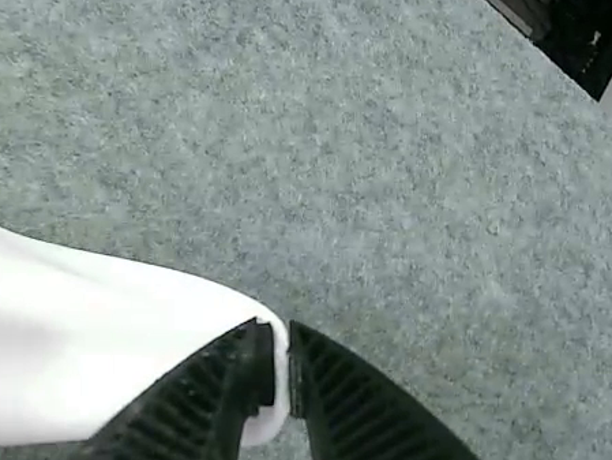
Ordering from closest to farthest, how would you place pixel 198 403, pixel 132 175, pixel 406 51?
1. pixel 198 403
2. pixel 132 175
3. pixel 406 51

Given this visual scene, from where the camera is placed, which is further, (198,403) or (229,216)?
(229,216)

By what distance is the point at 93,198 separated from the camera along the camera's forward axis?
21.7cm

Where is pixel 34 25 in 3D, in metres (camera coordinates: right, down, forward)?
(-0.095, -0.072, 0.225)

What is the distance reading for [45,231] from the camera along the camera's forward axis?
0.691 feet

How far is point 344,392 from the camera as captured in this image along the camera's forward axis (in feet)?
0.372

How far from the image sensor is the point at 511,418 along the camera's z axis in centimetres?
24.3

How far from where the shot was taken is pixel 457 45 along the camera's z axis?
27.3cm

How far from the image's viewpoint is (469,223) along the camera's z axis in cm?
25.6

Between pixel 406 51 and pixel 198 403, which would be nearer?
pixel 198 403

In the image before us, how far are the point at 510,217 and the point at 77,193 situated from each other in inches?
6.77

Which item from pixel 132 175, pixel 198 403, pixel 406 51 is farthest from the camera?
pixel 406 51

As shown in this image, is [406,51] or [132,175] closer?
[132,175]

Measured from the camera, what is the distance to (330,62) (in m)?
0.254

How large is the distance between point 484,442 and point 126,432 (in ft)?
0.583

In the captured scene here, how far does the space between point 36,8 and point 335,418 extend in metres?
0.192

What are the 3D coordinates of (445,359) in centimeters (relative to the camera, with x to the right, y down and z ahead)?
(5.5, 5.1, 24.0)

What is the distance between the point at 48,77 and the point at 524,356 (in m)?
0.210

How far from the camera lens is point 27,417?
0.158 meters

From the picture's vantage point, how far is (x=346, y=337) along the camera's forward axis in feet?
0.757

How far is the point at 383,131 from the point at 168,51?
3.50 inches

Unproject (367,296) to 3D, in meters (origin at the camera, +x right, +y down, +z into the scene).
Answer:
(0.024, 0.026, 0.237)

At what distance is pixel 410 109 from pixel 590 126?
90mm
